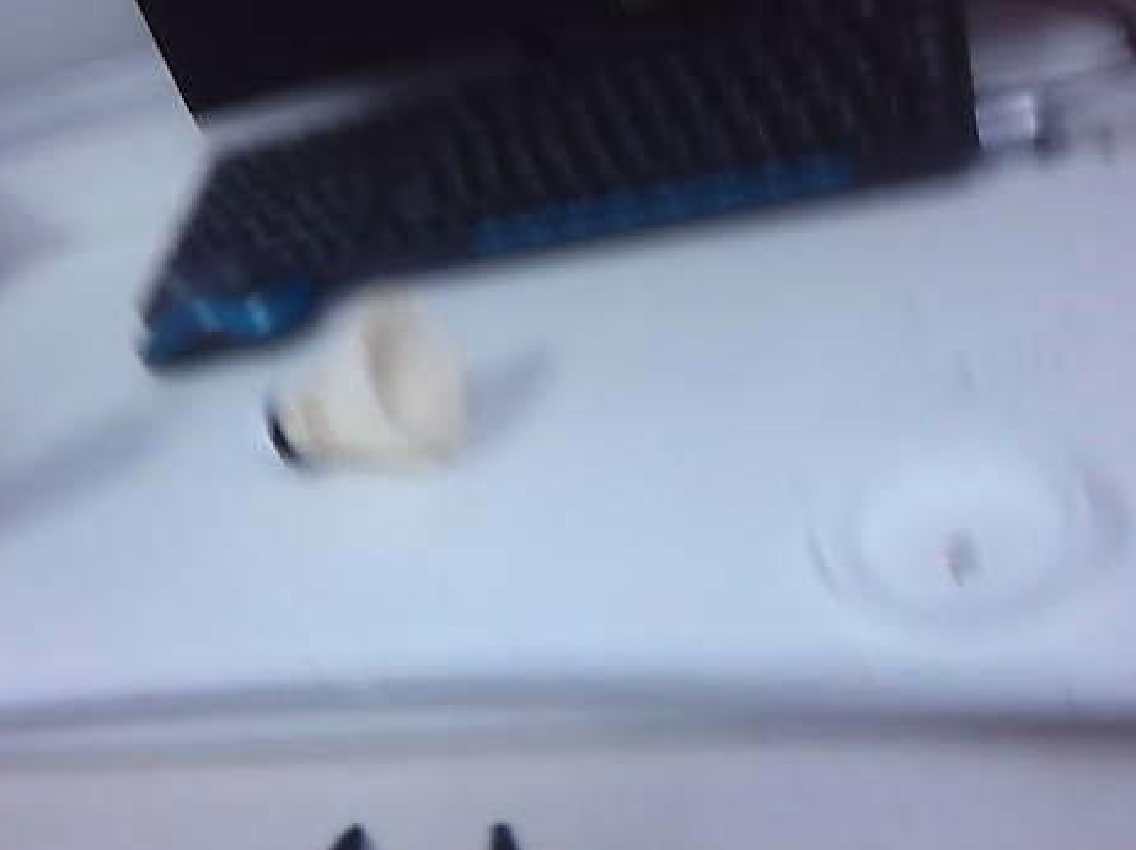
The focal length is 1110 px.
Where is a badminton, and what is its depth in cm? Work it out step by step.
Position in the image: (372, 394)
Opposite edges: (301, 378), (465, 378)
Size in the image = 465 − 301 = 164 px
Actual size ≈ 6.3 cm
Depth = focal length × actual size ÷ size in the image = 1110 × 6.3 ÷ 164 = 42.6 cm
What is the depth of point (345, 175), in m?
0.615
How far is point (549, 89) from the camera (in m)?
0.590
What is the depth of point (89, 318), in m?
0.685
